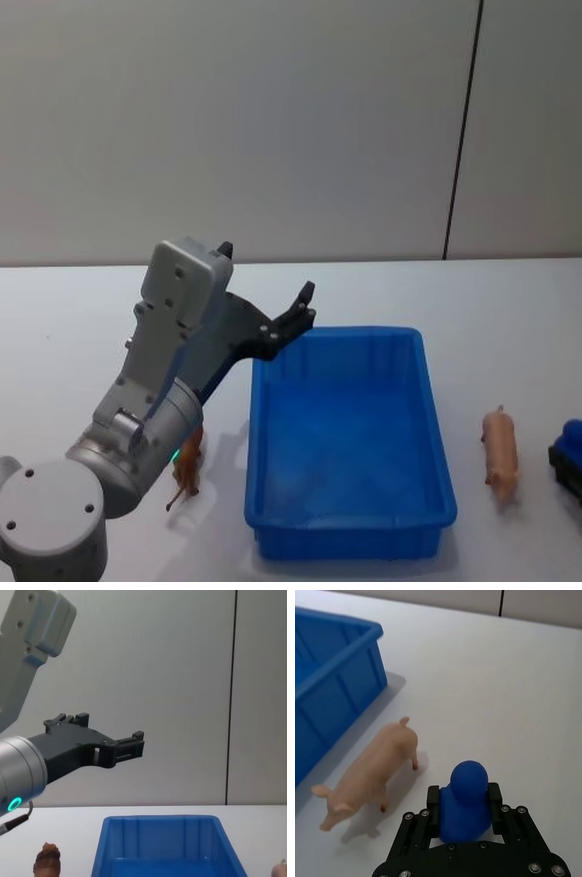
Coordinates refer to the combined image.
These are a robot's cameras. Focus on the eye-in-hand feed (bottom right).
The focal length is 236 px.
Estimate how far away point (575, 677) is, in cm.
29.8
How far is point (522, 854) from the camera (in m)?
0.10
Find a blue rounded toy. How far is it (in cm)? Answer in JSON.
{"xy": [468, 780], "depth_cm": 15.7}
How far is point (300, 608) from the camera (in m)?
0.27
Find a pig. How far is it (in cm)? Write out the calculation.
Pixel: (372, 771)
Opposite edges: (323, 820), (417, 740)
Apparent size = √((417 − 323)² + (820 − 740)²) = 123 px
Actual size ≈ 8.6 cm
Distance = focal length × actual size / apparent size = 236 × 8.6 / 123 = 16.5 cm
